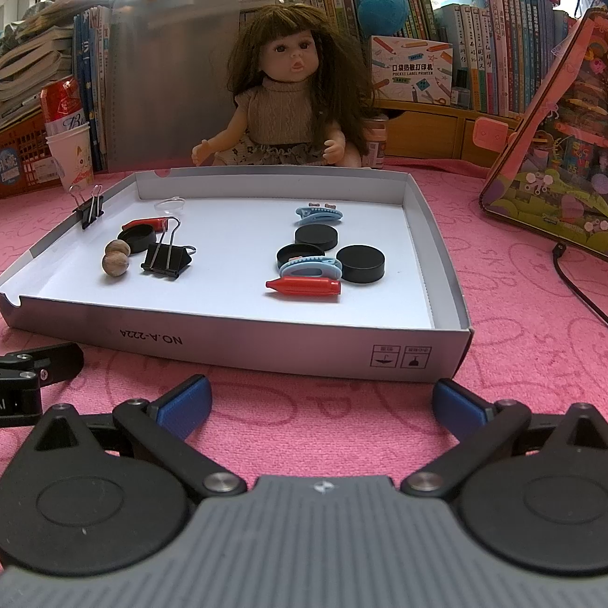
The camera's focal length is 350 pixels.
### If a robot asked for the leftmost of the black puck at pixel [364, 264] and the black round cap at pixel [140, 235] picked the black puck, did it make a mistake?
yes

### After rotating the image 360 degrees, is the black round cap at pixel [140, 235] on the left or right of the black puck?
left

